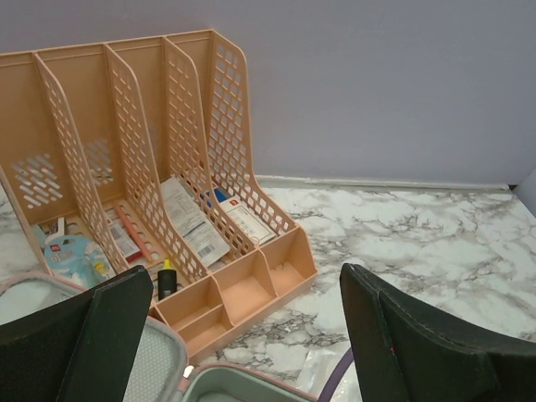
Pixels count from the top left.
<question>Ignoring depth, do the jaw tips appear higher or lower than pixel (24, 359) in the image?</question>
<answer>higher</answer>
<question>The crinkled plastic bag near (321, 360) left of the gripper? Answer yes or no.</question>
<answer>no</answer>
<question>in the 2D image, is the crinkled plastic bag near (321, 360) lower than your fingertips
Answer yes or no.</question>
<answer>yes</answer>
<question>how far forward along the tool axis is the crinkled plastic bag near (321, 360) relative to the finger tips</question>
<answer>10.0cm</answer>
